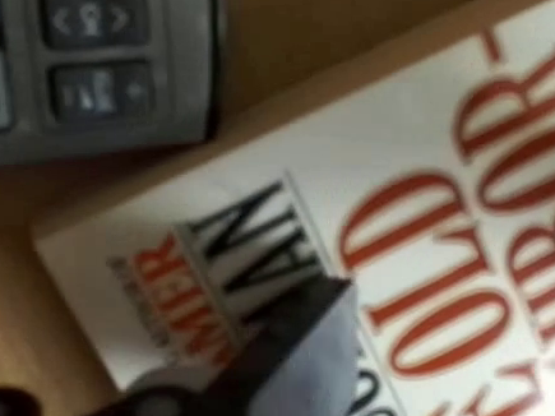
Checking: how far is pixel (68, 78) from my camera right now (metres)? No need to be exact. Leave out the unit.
0.13
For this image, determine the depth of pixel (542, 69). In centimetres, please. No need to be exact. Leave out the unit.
14
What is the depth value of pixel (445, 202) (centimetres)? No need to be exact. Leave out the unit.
15
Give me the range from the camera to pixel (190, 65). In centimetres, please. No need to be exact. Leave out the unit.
14
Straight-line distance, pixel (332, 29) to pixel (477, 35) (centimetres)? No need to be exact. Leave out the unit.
3
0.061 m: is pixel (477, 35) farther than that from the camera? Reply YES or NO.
YES
